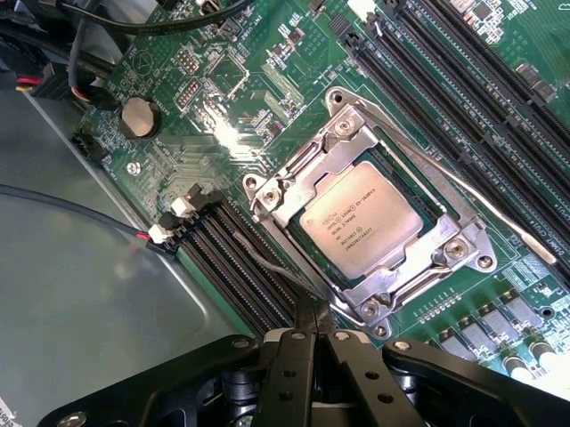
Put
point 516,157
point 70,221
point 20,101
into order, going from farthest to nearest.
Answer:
point 20,101, point 70,221, point 516,157

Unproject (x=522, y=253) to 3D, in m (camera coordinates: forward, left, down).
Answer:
(0.142, -0.098, 0.015)

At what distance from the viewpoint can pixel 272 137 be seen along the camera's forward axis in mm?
166

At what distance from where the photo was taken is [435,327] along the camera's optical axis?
15.9 centimetres

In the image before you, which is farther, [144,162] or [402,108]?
[144,162]

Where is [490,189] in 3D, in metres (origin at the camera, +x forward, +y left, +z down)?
(0.139, -0.082, -0.011)

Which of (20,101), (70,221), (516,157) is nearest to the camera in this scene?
(516,157)

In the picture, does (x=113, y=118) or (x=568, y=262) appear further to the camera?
(x=113, y=118)

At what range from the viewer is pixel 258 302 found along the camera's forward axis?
181 millimetres

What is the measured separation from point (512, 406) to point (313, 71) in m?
0.137

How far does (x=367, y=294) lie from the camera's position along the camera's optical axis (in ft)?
0.520

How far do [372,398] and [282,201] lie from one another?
105mm

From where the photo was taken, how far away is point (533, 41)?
0.423 ft

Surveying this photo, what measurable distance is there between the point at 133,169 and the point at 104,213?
0.029 meters

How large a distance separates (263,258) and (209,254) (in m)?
0.029

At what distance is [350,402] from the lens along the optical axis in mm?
79

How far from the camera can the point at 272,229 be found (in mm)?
170

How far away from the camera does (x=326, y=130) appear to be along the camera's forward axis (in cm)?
15.2

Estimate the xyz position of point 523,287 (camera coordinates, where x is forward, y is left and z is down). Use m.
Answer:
(0.145, -0.100, 0.029)

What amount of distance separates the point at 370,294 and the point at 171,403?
0.103 m

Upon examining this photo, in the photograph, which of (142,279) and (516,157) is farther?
(142,279)

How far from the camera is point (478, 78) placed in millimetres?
134

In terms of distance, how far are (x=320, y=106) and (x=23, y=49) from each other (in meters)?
0.186
